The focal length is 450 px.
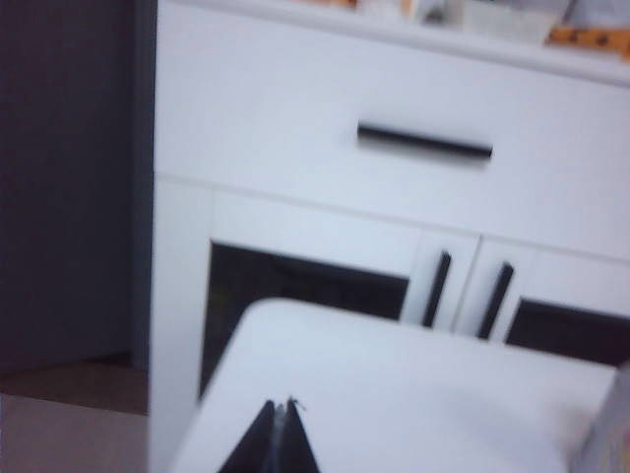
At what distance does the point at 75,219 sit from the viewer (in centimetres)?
123.4

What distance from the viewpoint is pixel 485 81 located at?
47.6cm

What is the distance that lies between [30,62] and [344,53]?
0.93 meters

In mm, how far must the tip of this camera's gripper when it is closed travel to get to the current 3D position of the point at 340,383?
355

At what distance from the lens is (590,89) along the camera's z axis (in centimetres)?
47.3

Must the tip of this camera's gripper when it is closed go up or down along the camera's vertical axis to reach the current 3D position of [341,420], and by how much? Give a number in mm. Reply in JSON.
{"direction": "down", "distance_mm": 121}

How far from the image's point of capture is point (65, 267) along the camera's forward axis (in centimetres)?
128.6

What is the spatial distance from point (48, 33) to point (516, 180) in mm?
1075

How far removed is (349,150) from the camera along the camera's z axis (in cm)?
51.2

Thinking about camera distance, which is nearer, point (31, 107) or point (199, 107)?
point (199, 107)

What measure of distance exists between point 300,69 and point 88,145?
89.2 cm

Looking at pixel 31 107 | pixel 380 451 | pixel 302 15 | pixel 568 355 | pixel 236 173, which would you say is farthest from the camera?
pixel 31 107

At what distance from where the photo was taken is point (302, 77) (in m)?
0.48

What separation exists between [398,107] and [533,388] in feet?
1.10

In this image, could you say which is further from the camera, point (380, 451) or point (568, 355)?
point (568, 355)

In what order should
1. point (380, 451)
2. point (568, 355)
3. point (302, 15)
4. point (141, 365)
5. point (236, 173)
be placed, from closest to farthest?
point (380, 451) → point (302, 15) → point (236, 173) → point (568, 355) → point (141, 365)

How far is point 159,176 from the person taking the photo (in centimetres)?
53.9

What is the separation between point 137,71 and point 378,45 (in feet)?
2.91

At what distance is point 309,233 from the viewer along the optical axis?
1.820 ft

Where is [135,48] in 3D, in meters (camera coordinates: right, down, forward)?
(-0.466, -0.468, 1.113)

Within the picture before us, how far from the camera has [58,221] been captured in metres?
1.22

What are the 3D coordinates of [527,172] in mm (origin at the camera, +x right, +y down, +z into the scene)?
(231, -73, 510)

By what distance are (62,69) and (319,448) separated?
3.598 ft

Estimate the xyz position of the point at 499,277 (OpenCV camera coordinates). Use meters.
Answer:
(0.218, 0.049, 0.556)

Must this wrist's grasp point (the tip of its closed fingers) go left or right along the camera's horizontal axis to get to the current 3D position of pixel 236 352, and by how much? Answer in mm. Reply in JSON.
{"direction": "left", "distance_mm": 78}

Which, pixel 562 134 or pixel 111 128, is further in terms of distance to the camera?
pixel 111 128

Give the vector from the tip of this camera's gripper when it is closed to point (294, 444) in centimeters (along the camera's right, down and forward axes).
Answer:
(0.4, -0.1, -1.4)
